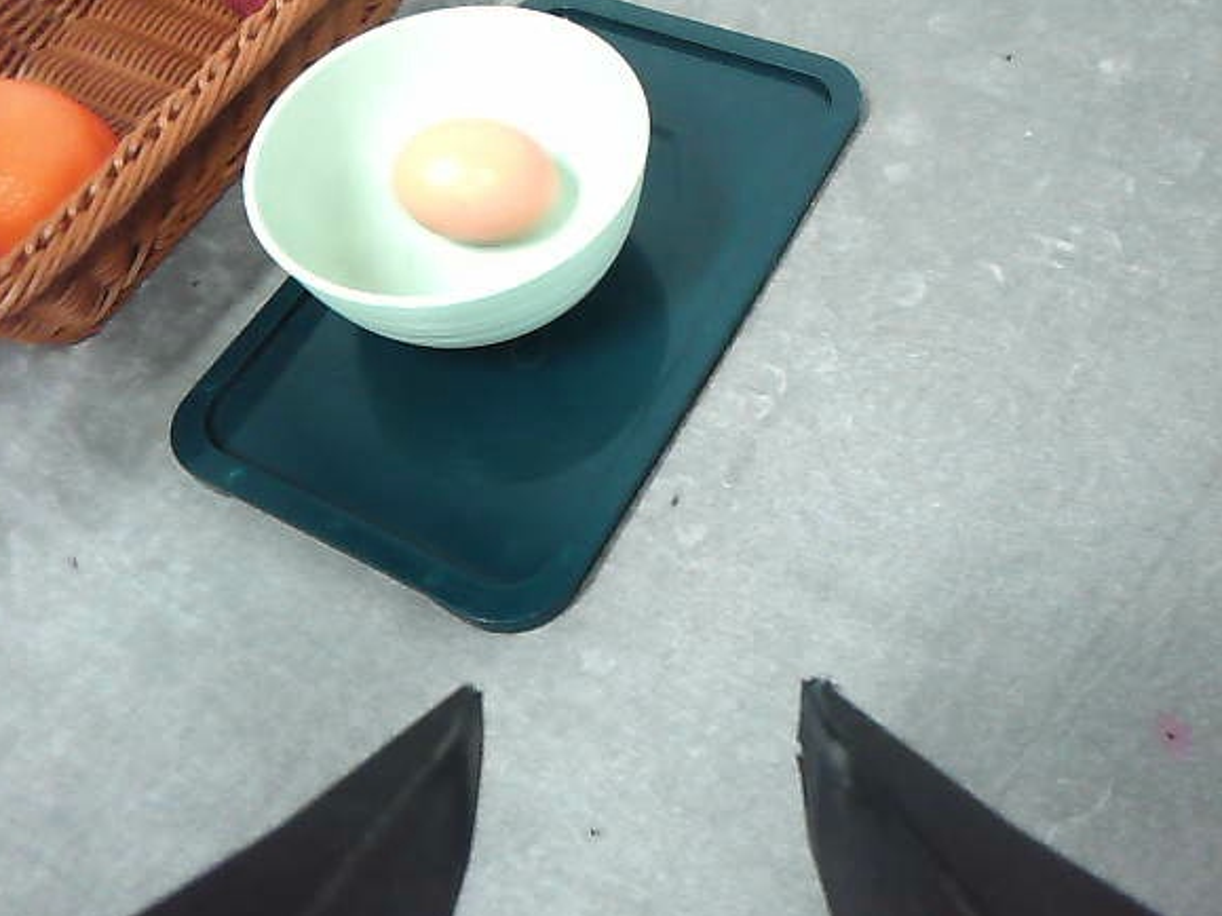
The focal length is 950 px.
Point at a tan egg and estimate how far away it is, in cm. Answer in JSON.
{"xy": [475, 182], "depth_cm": 32.8}
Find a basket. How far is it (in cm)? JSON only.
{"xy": [184, 142], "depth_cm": 33.8}
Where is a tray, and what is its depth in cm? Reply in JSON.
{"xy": [475, 473], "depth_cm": 32.3}
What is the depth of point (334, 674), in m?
0.299
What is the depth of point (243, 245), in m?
0.384
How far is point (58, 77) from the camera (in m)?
0.435
